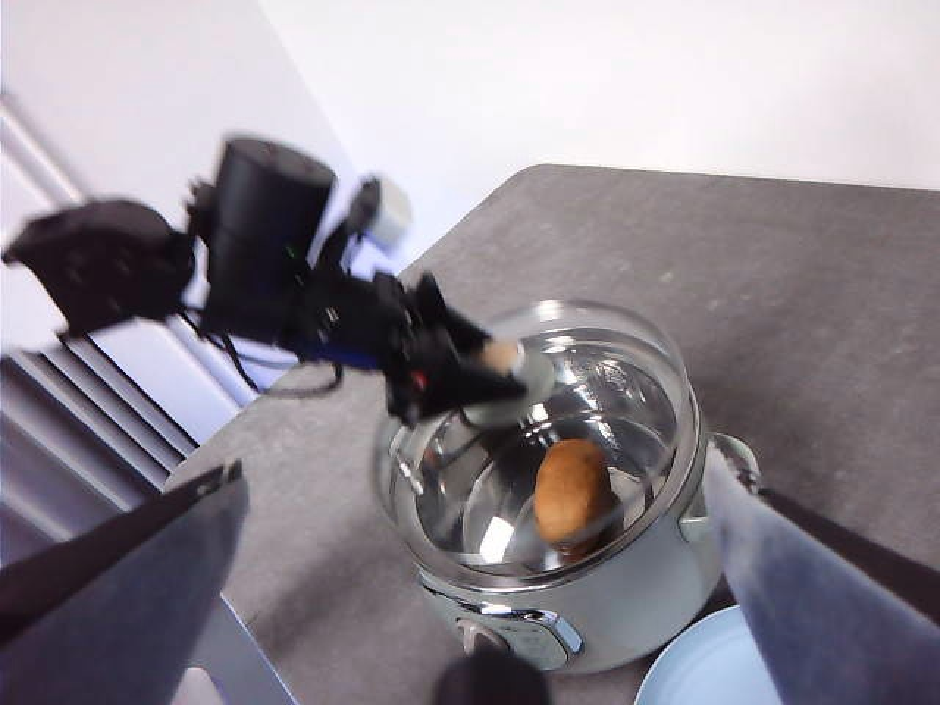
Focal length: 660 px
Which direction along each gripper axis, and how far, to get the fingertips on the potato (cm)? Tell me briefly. 6.6 cm to the right, 19.3 cm down and 28.8 cm forward to reach the potato.
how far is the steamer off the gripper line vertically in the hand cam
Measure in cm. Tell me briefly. 20.9 cm down.
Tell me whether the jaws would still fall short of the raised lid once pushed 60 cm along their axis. No.
